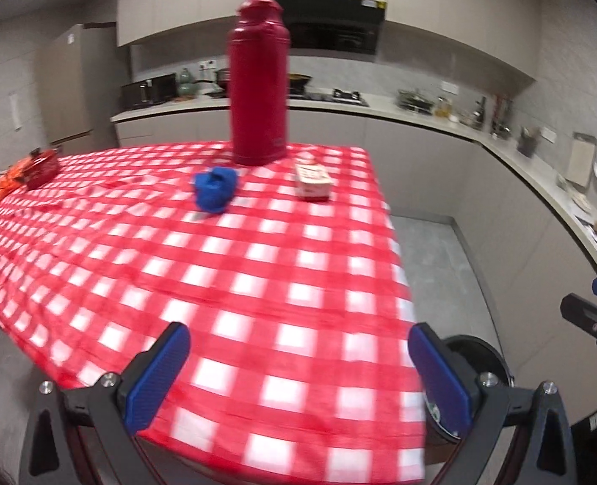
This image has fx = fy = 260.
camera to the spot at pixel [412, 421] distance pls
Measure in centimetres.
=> About 16.6 centimetres from the camera.
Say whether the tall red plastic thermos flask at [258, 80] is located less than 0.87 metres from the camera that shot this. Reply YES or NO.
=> YES
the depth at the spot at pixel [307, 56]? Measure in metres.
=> It's 1.719 metres away.
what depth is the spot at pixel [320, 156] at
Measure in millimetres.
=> Maybe 584 millimetres.
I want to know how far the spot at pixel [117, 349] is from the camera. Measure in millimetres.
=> About 201 millimetres from the camera.
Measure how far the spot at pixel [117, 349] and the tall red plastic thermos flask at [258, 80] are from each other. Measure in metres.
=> Close to 0.481 metres.
